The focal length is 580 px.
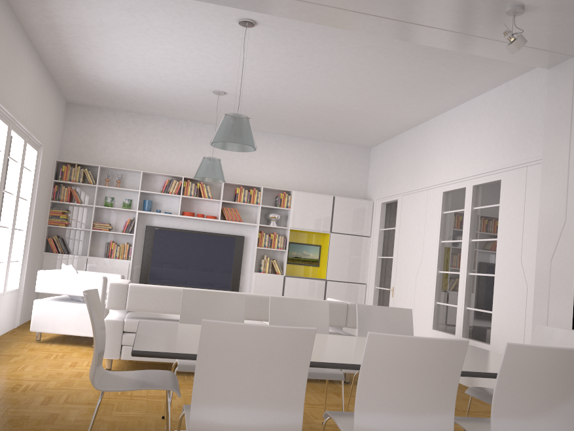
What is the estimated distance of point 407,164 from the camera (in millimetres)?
9077

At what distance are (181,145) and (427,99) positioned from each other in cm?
442

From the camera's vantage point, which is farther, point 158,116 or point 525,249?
point 158,116

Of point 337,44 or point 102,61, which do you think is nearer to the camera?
point 337,44

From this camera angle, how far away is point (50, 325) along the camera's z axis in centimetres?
676

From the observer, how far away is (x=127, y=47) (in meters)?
6.74

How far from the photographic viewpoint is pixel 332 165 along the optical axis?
10.6 metres

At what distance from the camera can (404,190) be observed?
29.6 ft

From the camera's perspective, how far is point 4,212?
676 cm

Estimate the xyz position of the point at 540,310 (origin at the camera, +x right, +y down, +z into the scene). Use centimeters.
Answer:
(234, 88, 533)

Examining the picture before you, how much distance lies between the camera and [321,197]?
1010cm

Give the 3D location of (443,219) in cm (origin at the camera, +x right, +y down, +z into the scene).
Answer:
(211, 6, 780)

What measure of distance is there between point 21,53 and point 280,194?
4780 mm

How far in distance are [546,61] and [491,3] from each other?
136 cm

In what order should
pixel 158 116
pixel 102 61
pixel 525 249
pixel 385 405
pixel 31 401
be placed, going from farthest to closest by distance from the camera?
1. pixel 158 116
2. pixel 102 61
3. pixel 525 249
4. pixel 31 401
5. pixel 385 405

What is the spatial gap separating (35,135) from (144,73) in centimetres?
164

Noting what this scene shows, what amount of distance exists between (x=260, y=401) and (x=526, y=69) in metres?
5.17

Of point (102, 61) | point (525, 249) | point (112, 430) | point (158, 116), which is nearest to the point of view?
point (112, 430)

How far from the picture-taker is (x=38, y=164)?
7.93 m

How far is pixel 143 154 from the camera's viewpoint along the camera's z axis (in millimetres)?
9860

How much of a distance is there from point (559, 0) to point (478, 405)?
3.73m

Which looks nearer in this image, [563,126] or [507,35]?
[507,35]

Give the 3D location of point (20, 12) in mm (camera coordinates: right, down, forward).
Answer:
(-2759, -2098, 6032)
